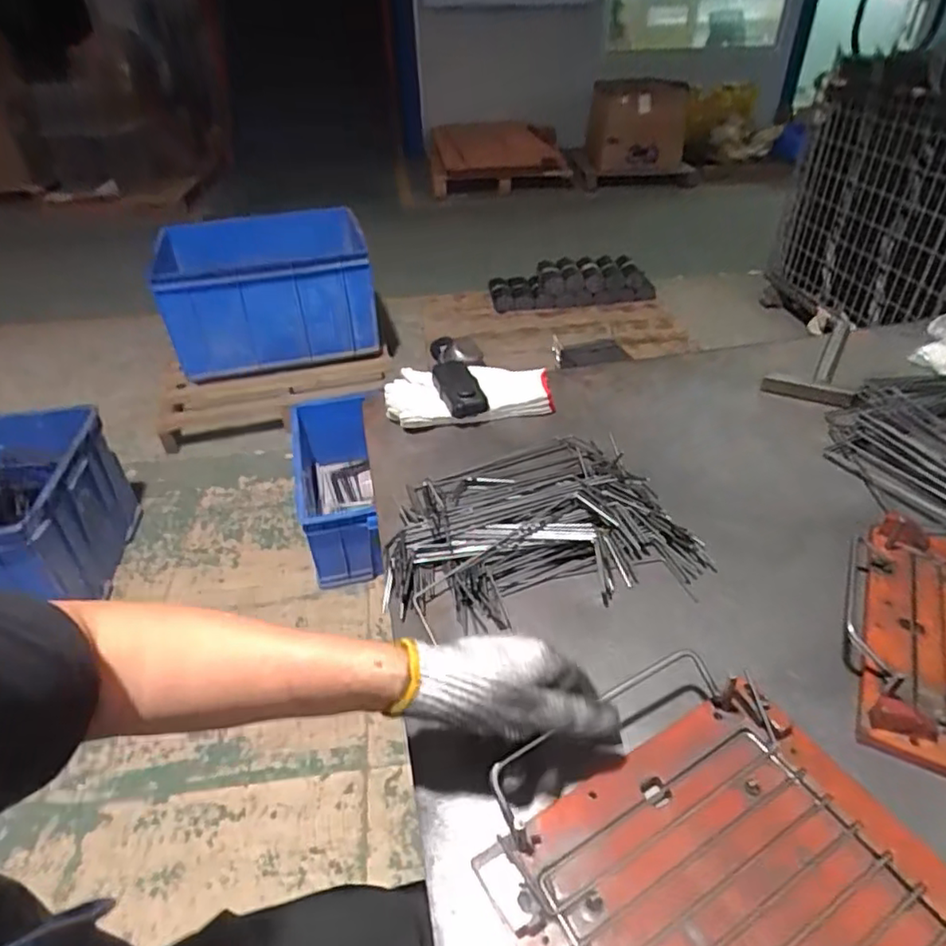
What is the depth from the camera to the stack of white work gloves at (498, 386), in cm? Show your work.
Edge pixels: (384, 399), (552, 394)
Actual size parallel to the image plane ≈ 22.9 cm
Apparent size = √((552 - 384)² + (399 - 394)²) = 168 px
Focal length ≈ 620 px
Depth = focal length × actual size / apparent size = 620 × 22.9 / 168 = 84.5 cm
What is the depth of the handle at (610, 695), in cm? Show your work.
Edge pixels: (500, 813), (698, 655)
Actual size parallel to the image plane ≈ 17.6 cm
Apparent size = √((698 - 500)² + (813 - 655)²) = 253 px
Depth = focal length × actual size / apparent size = 620 × 17.6 / 253 = 43.1 cm
